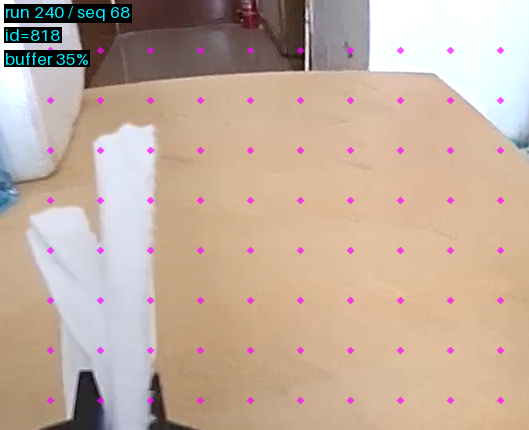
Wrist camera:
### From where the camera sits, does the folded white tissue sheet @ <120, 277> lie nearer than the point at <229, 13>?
Yes

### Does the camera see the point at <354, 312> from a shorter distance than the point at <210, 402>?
No

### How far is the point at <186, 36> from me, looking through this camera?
360.4 centimetres

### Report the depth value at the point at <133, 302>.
9.7 centimetres

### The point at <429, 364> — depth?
21.1 centimetres

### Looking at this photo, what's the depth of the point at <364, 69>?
163.8 centimetres

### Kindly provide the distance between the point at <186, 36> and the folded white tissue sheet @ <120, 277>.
381.3 centimetres

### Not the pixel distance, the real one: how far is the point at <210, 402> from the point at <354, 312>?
8.7 centimetres

